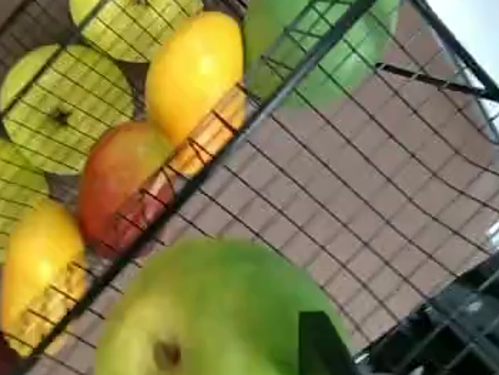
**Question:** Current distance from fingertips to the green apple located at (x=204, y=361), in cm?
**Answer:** 2.1 cm

